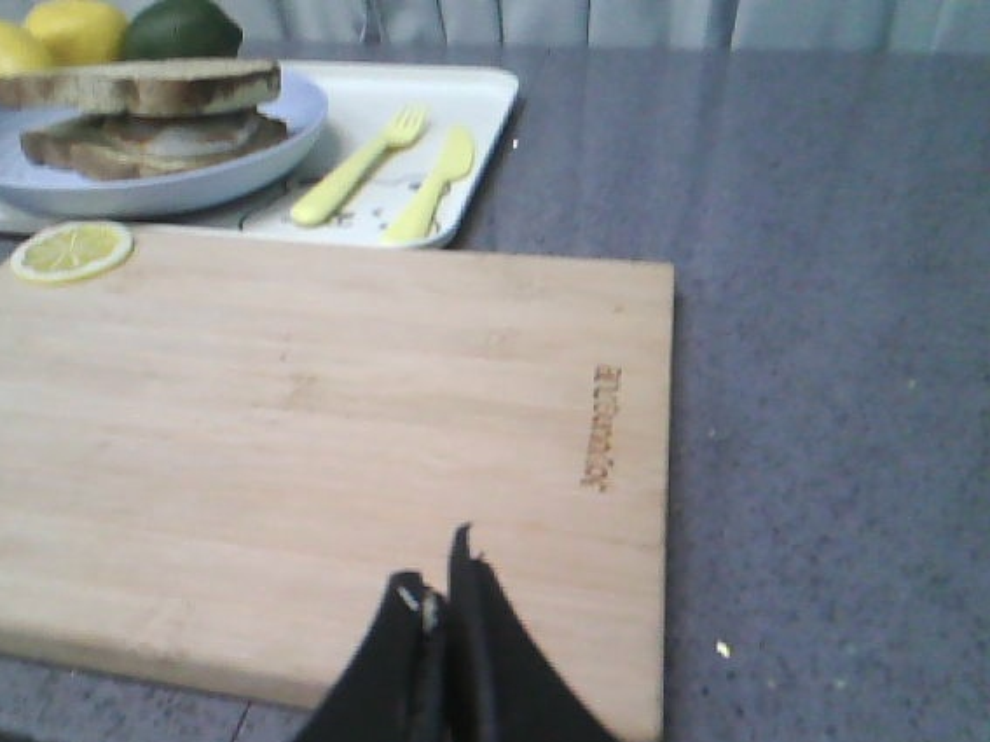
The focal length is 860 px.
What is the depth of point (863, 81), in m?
0.62
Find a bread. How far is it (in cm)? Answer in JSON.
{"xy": [175, 86], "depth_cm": 45.8}
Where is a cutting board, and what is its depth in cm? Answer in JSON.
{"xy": [166, 470], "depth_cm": 30.8}
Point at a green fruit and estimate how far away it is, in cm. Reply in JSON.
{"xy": [171, 27], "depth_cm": 61.5}
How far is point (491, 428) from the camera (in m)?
0.32
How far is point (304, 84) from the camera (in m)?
0.59
